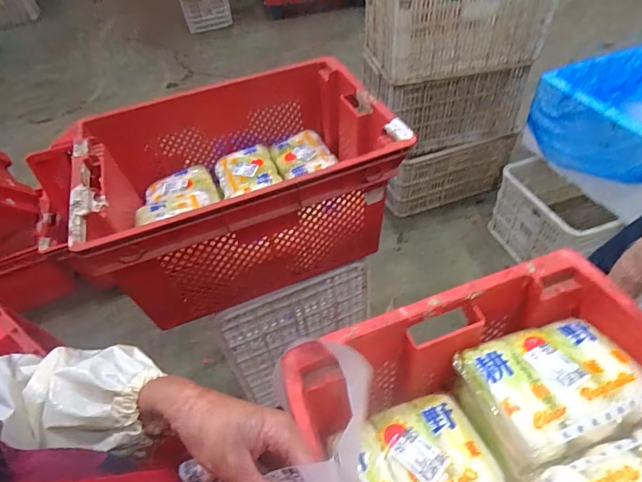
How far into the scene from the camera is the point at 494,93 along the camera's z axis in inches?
61.90

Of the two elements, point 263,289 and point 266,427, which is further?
point 263,289

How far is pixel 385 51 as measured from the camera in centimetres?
148.7

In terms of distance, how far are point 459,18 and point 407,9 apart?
20.9 centimetres

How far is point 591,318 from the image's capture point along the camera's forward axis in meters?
0.518

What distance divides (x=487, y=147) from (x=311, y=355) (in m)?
1.564

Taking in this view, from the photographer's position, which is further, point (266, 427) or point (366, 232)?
point (366, 232)

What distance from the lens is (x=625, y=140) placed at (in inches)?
46.48

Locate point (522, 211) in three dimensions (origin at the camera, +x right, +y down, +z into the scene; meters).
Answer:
(0.793, -0.114, 1.572)

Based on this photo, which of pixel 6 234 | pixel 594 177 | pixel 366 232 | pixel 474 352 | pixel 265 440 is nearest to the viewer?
pixel 265 440

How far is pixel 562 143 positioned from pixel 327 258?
1021mm

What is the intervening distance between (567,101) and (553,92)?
142 mm

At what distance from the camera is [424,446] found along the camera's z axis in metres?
0.482

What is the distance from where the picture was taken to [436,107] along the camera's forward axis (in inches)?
61.93

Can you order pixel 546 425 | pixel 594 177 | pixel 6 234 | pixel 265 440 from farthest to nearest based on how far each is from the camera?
pixel 6 234, pixel 594 177, pixel 546 425, pixel 265 440

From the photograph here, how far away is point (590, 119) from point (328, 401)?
50.40 inches

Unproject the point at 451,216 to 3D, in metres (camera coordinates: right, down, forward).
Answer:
(0.607, -0.113, 1.855)

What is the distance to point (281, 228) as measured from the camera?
0.779 m

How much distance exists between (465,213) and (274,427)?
1713 millimetres

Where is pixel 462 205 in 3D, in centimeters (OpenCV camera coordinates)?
(65.9, -16.4, 187.0)

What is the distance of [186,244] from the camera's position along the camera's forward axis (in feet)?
2.341

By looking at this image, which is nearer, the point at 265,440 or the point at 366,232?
the point at 265,440

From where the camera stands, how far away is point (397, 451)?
0.483 metres
